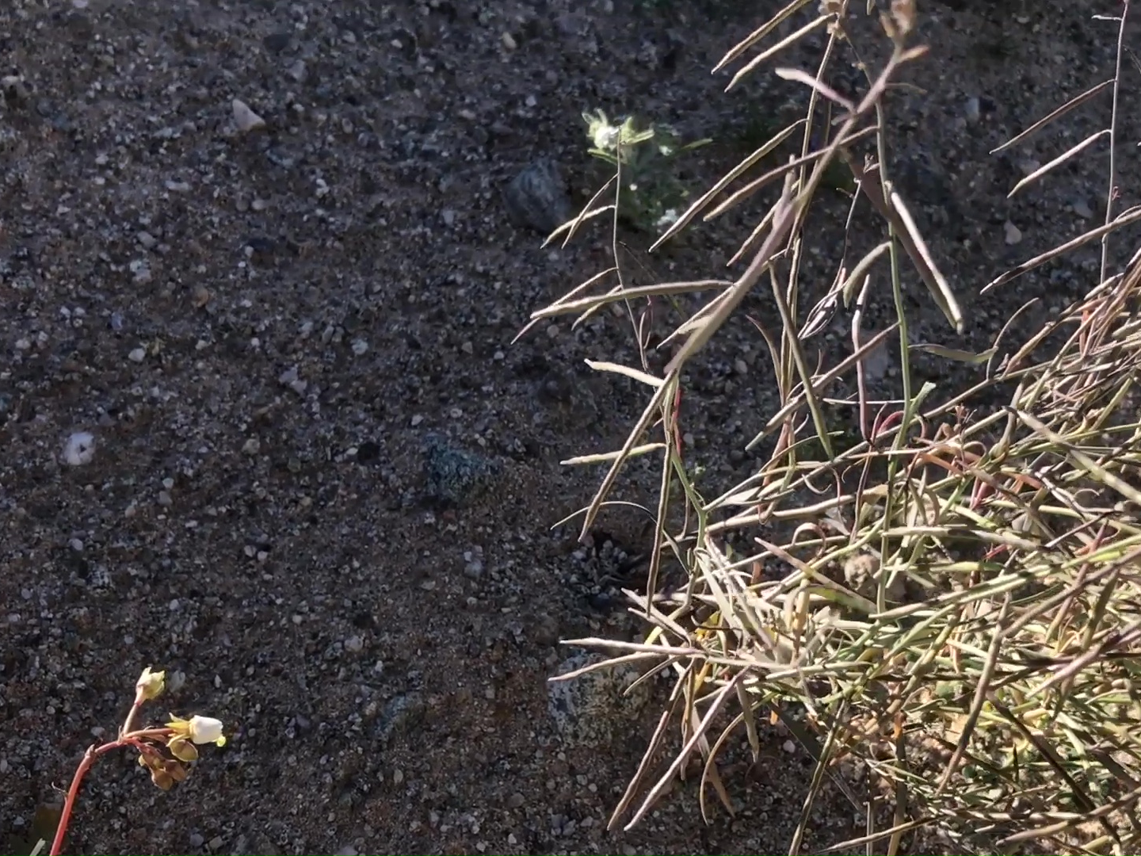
camera range to the thin stem at (90, 762): 0.555 meters.
